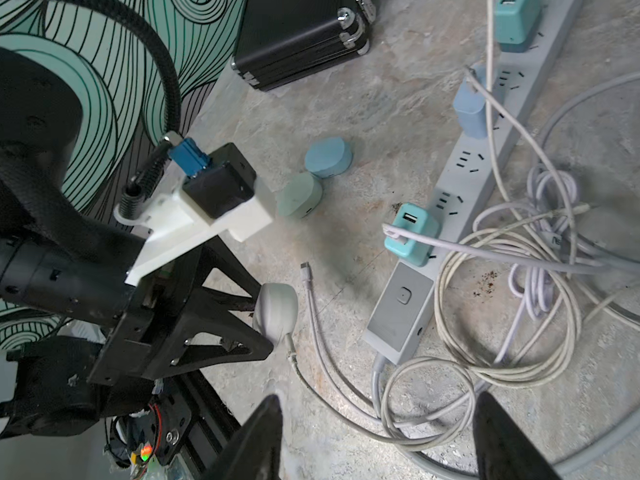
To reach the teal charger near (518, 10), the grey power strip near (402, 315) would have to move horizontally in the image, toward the right.
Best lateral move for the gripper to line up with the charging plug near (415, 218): right.
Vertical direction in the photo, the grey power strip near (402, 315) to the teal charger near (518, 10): up.
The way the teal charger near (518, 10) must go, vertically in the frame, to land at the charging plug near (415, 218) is down.
